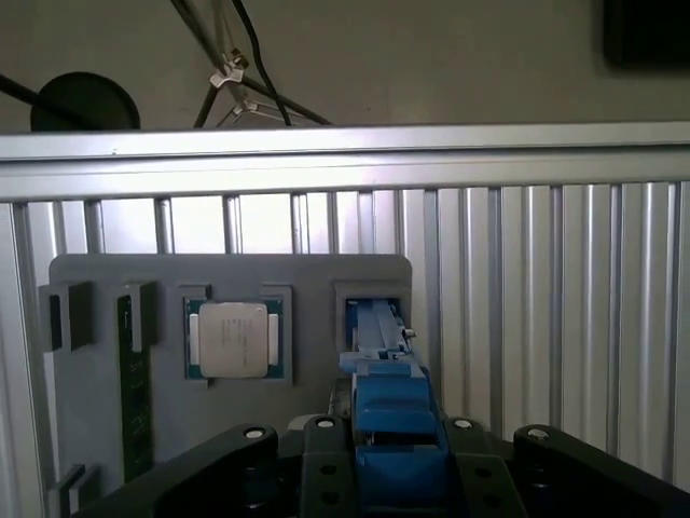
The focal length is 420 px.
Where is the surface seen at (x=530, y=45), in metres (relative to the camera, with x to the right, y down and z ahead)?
(0.474, -0.555, 1.078)

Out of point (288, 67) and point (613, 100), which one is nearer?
point (288, 67)

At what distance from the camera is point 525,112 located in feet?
3.566

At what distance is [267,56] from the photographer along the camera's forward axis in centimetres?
102.3

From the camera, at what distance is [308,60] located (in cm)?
103.2

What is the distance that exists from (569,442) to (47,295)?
0.238m

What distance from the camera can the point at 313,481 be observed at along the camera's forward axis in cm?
7.9

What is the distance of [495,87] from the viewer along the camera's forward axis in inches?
42.40

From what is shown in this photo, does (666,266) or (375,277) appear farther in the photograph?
(666,266)

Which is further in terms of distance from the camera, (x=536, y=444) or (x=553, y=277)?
(x=553, y=277)

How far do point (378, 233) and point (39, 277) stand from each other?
200 millimetres

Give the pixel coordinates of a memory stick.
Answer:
(133, 390)

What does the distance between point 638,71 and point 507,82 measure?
14.15 inches

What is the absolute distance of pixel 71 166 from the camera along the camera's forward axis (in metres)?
0.241

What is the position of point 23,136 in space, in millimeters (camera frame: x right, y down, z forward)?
(-182, -70, 235)

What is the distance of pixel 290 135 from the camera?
0.246 metres

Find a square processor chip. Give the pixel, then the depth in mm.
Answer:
[234,340], 233 mm

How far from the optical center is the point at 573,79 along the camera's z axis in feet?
3.579

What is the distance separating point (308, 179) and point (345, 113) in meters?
0.860
